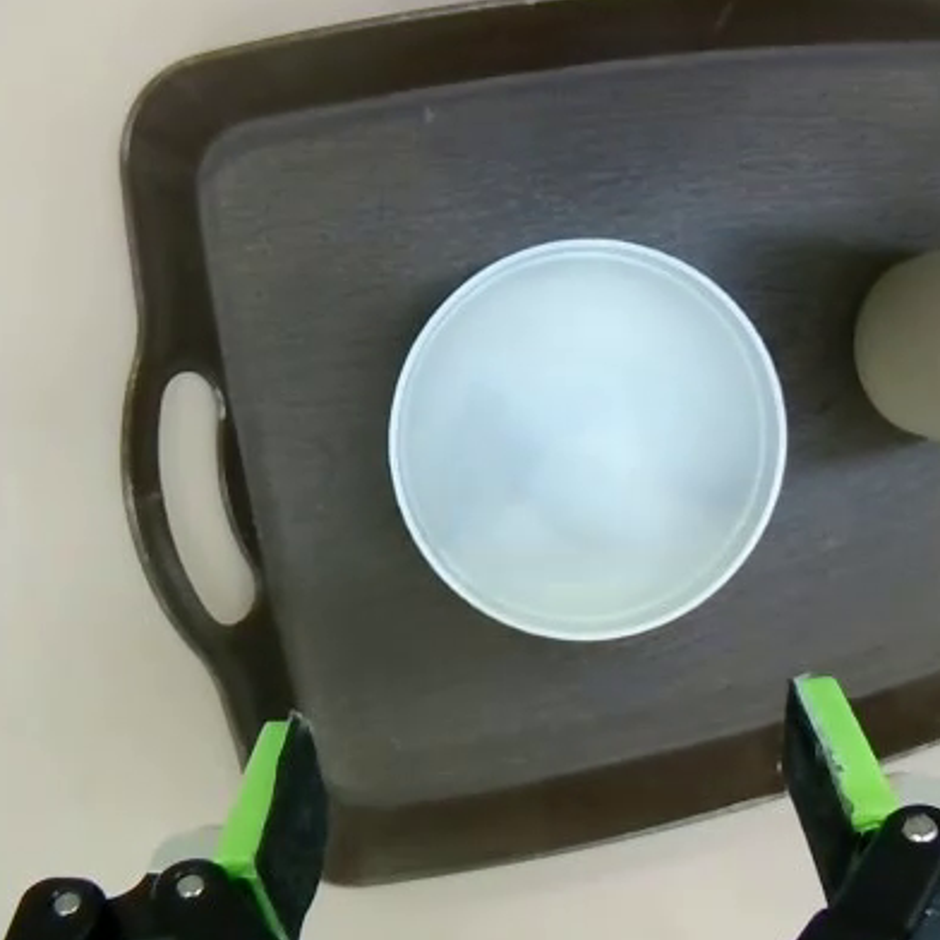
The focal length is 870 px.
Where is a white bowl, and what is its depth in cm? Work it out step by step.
Location: (588, 437)
Edge pixels: (389, 441), (785, 441)
Size in pixels = 785 − 389 = 396 px
True size ≈ 12.3 cm
Distance = focal length × true size ÷ size in pixels = 870 × 12.3 ÷ 396 = 27.0 cm
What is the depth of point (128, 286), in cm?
26.6
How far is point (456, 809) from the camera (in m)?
0.290
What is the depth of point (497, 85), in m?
0.282
